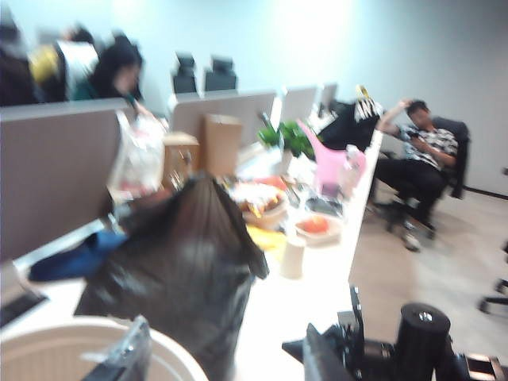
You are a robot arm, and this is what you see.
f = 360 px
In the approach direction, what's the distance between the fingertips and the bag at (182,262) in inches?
12.2 in

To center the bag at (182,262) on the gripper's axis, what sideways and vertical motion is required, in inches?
3.8 in left, 9.3 in down

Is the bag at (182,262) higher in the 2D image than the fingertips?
yes

